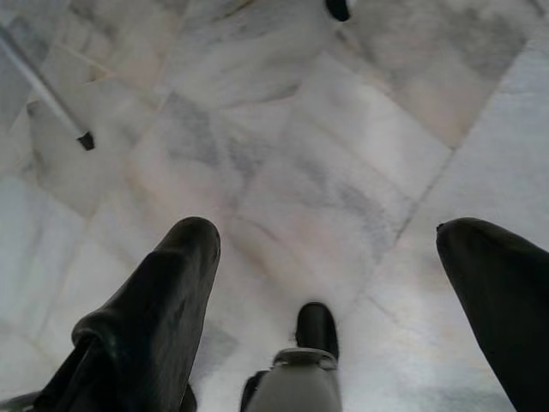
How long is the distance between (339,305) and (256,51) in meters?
0.530

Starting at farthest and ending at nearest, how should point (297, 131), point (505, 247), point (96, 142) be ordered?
point (96, 142) → point (297, 131) → point (505, 247)

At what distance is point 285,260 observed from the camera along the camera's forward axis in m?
0.637

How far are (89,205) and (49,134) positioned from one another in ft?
0.731

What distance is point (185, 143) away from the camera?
71.2cm

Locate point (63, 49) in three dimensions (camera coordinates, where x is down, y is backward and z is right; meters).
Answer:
(-0.374, -0.837, -0.519)

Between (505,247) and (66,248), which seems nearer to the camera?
(505,247)

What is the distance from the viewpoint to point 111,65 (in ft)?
2.640

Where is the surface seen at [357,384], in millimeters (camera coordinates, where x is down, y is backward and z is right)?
(310, -583, 139)

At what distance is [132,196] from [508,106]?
2.416 ft

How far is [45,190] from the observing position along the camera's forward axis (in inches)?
30.47

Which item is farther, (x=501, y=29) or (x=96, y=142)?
(x=96, y=142)

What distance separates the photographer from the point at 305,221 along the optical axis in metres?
0.641

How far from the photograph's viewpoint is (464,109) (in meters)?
0.619

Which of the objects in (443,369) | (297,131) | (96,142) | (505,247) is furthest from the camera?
(96,142)

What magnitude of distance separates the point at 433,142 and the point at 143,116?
1.948 ft

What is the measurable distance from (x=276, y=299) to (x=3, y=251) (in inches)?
24.66

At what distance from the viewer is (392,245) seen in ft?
1.986

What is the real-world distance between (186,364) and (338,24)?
0.739 m

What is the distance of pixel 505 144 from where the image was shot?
0.598 meters

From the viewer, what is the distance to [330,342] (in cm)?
57.9

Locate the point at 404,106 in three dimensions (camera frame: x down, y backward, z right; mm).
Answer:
(-177, -639, 240)

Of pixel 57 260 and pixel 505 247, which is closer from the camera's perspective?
pixel 505 247
